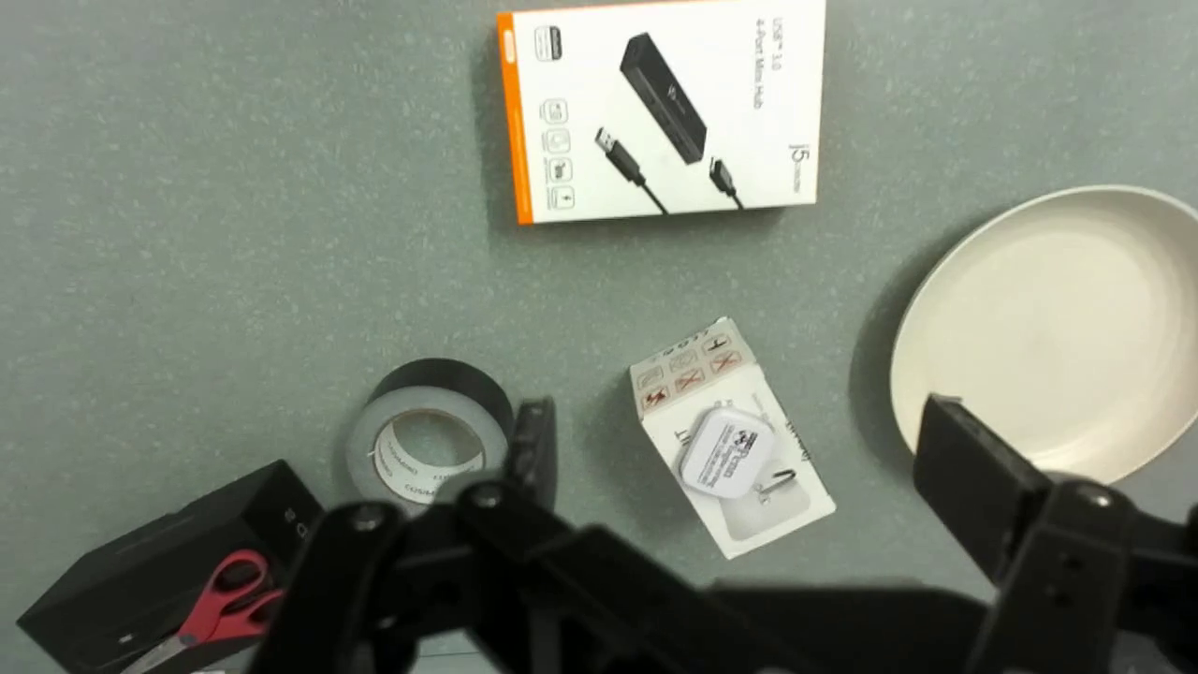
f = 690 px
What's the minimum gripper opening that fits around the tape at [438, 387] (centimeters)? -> It measures about 12.8 centimeters.
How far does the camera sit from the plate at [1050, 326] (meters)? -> Somewhere near 0.526 meters.
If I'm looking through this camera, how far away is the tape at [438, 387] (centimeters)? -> The camera is 48.0 centimeters from the tape at [438, 387].
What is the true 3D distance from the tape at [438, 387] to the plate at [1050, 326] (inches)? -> My estimate is 18.2 inches.
